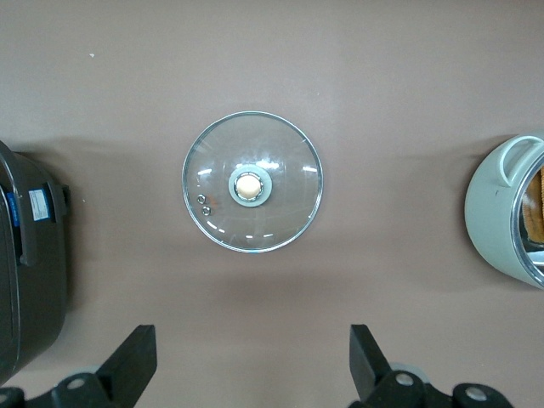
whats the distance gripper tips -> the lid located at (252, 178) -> Around 14.2 in.
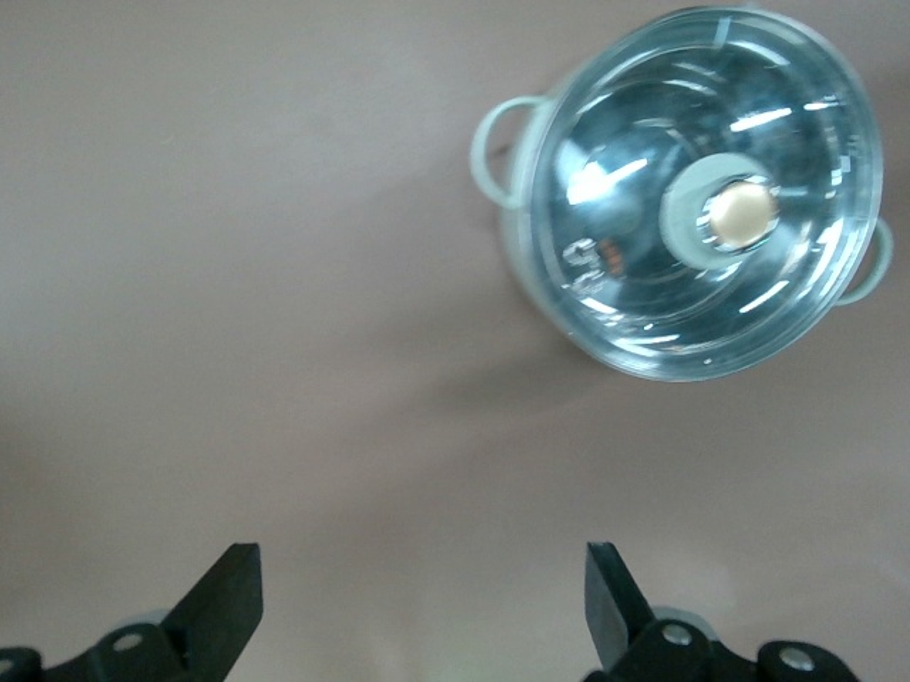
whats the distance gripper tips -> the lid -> Around 10.8 in.
